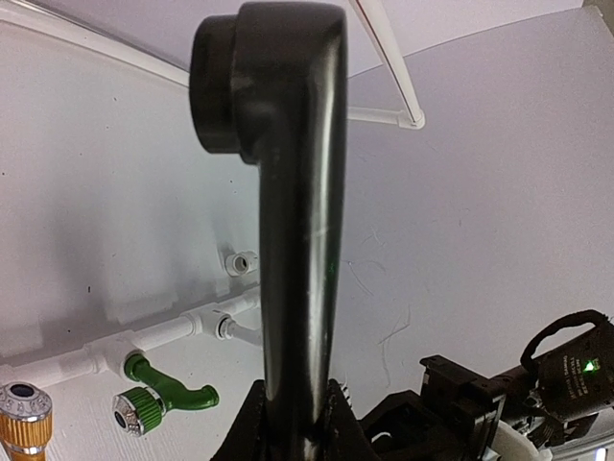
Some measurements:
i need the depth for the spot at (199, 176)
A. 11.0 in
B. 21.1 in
B.
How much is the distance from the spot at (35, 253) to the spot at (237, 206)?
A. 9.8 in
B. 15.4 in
B.
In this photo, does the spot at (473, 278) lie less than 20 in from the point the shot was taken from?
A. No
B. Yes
A.
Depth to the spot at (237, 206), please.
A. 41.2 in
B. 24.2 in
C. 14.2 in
B.
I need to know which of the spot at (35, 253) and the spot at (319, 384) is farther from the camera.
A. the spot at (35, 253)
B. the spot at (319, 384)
A.
